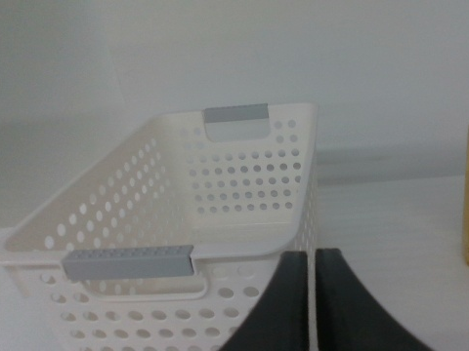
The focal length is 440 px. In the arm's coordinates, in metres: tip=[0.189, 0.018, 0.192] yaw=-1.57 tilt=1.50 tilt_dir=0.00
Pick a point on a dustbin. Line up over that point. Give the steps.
Dustbin: pixel (177, 224)
Where the gripper would land: below the picture
Error right in the picture ≈ -0.151 m
Error up in the picture ≈ 0.330 m
Picture right, in the arm's axes = (cos(yaw), sin(yaw)) = (cos(-1.57), sin(-1.57)) = (0.001, -1.000)
Picture up, in the arm's axes = (-sin(yaw), cos(yaw)) = (1.000, 0.001)
Move = error right × picture right + error up × picture up = -0.151 × (0.001, -1.000) + 0.330 × (1.000, 0.001) = (0.330, 0.151) m
Goal = tip + move = (0.189, 0.018) + (0.330, 0.151) = (0.519, 0.169) m
Length of the move = √(0.330² + 0.151²) = 0.363 m
Already lined up (within 0.02 m)? 0.363 ≥ 0.02, so no
